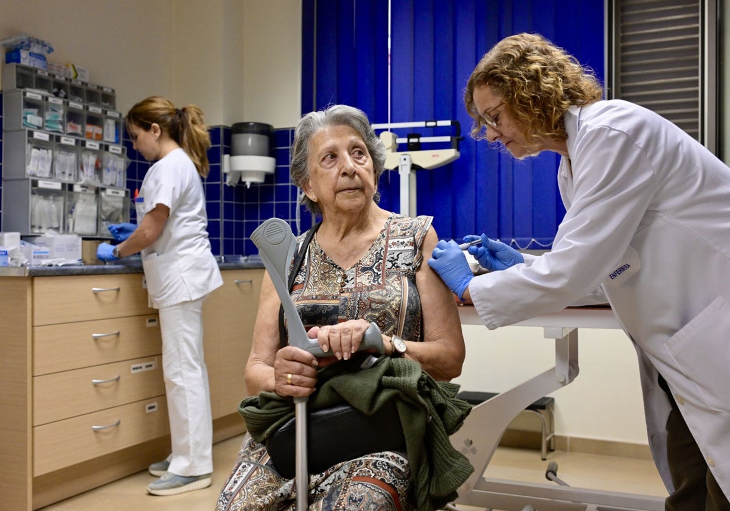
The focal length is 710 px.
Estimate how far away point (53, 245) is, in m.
3.154
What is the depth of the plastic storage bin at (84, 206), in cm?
339.1
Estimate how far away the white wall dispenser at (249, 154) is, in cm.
399.2
